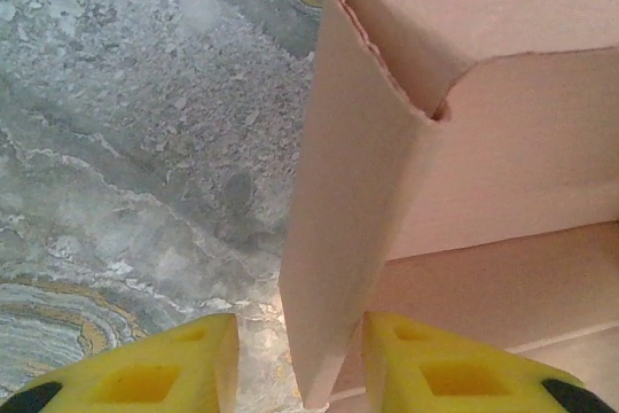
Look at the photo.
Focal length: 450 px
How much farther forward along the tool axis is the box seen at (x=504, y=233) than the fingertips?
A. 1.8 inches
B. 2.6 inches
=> B.
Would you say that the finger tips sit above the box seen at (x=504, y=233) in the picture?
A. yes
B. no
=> B.
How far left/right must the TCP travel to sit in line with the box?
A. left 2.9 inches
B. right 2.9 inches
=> B.
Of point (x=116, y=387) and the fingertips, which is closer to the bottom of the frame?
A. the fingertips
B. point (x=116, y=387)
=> B.
